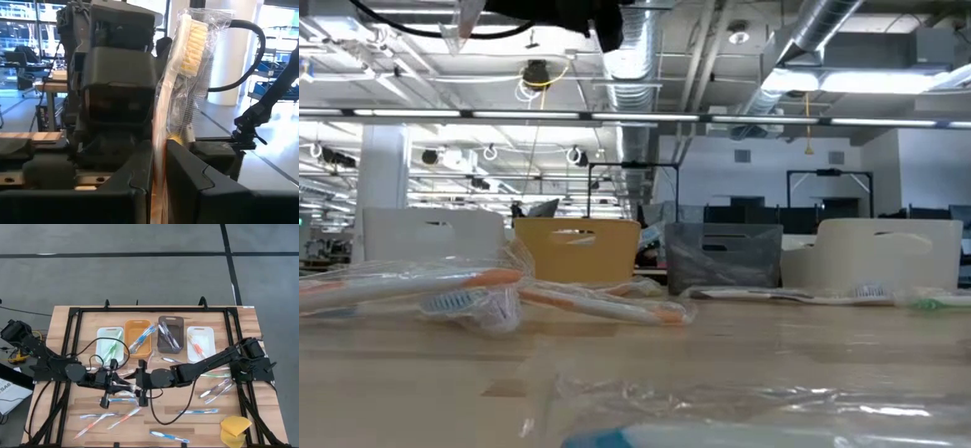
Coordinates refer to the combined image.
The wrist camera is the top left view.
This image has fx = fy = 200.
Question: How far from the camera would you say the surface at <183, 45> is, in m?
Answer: 0.108 m.

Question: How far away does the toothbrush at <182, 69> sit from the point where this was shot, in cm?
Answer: 11.0 cm.

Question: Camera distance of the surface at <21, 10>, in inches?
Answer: 155.8 in.

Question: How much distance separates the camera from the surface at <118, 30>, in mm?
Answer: 163 mm.

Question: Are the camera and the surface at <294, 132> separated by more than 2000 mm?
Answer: Yes.

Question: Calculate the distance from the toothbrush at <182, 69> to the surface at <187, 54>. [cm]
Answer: 0.9 cm.

